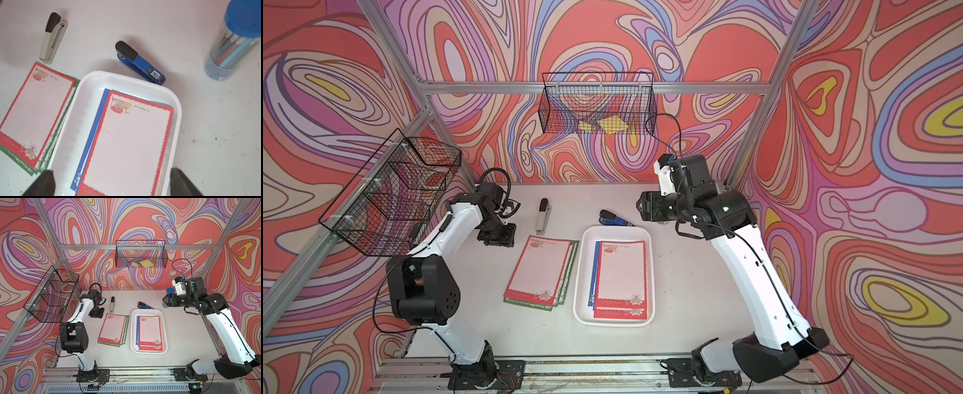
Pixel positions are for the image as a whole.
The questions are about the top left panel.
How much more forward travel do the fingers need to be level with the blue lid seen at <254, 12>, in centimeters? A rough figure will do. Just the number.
21
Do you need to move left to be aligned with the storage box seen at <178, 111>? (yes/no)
No
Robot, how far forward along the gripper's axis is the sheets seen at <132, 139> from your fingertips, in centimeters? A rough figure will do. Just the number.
27
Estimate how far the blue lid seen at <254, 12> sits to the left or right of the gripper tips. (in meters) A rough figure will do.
right 0.20
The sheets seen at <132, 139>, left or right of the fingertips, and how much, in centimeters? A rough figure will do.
right 4
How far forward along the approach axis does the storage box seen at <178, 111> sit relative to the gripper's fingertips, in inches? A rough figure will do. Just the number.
10
